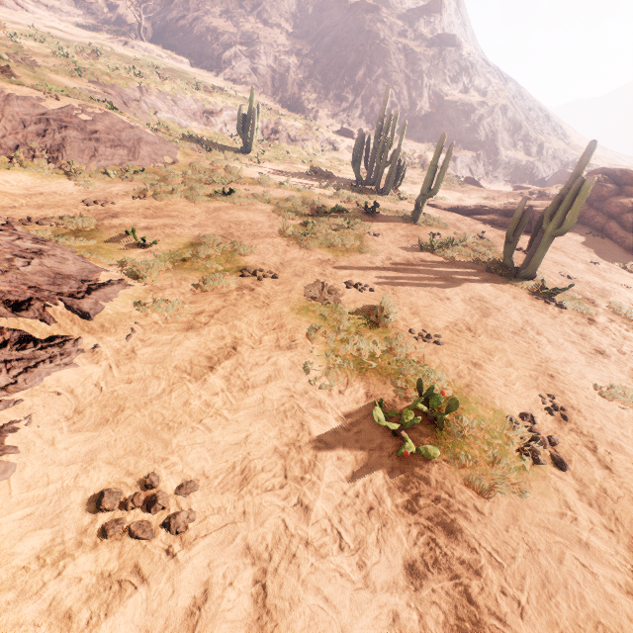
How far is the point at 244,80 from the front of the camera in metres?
45.2

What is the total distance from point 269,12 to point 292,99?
28.0 meters

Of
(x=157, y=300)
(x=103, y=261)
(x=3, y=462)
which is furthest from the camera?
(x=103, y=261)

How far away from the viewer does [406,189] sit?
2333cm

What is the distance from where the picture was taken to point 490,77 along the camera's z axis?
54625 millimetres

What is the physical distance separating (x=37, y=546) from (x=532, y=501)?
4.56 meters

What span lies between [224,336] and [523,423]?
4.38 m

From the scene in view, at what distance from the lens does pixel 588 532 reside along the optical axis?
326 cm

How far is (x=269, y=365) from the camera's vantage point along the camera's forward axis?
4621mm

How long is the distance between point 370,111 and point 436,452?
52.3m

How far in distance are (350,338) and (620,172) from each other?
23330 millimetres

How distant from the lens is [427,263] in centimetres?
983

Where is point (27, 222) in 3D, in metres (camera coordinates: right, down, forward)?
(-6.79, -2.22, 7.43)

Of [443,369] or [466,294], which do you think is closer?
[443,369]

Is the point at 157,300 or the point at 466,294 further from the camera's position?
the point at 466,294

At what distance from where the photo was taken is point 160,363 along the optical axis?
415 centimetres

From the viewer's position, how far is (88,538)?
246cm

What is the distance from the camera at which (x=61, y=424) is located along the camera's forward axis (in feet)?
10.2

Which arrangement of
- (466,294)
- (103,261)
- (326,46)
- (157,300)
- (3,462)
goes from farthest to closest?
(326,46) > (466,294) > (103,261) > (157,300) > (3,462)

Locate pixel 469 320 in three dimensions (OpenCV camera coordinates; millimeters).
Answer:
(3344, 97, 6926)

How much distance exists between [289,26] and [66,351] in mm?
76514

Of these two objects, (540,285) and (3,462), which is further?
(540,285)

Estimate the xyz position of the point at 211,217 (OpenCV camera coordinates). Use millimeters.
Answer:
(-3406, -3214, 10234)
